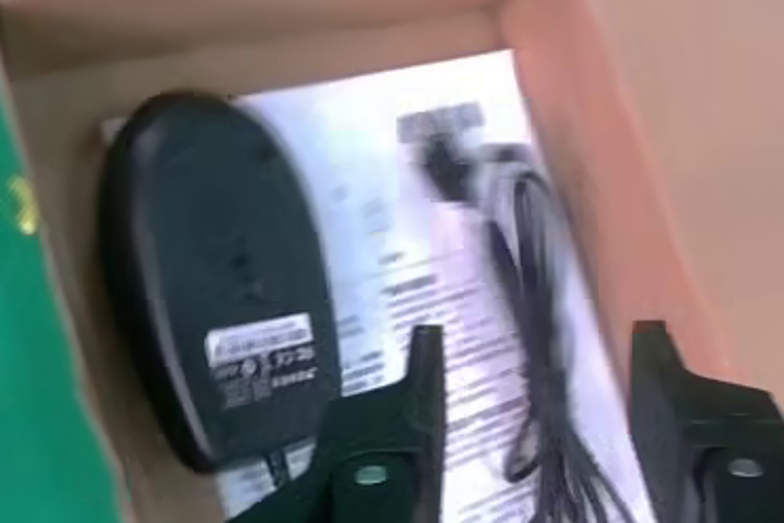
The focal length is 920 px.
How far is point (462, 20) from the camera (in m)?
0.33
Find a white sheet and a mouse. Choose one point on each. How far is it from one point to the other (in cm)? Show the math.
White sheet: pixel (430, 249), depth: about 30.9 cm
Mouse: pixel (216, 270), depth: about 26.0 cm
Gap in the image plane: about 5.9 cm
Depth gap = 30.9 - 26.0 = 4.9 cm
Distance = sqrt(gap in the image plane^2 + depth gap^2) = sqrt(5.9^2 + 4.9^2) = 7.7 cm
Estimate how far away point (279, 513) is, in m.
0.12
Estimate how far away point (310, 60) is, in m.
0.30
